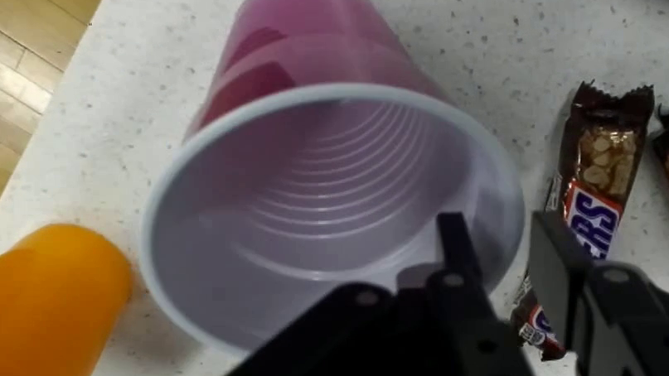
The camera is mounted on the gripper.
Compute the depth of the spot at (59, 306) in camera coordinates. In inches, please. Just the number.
10.6

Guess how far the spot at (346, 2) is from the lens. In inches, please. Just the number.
7.9

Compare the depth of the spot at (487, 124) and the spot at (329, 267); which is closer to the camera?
spot at (329, 267)

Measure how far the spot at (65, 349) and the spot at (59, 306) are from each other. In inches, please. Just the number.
0.8

